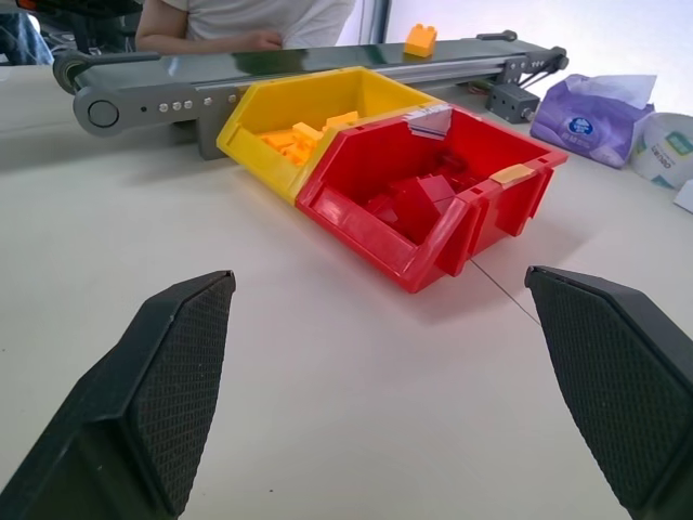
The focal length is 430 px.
From the camera, pixel (x=252, y=192) is more distant than pixel (x=353, y=264) by 6.5cm.
Pixel (x=480, y=172) appears at a camera distance of 38.5cm.
The depth of pixel (x=437, y=171) is 38.2cm.
The camera is separated from pixel (x=260, y=182) by 39.5cm.
Pixel (x=593, y=148) is farther from the camera than pixel (x=198, y=429) by 44.3cm.
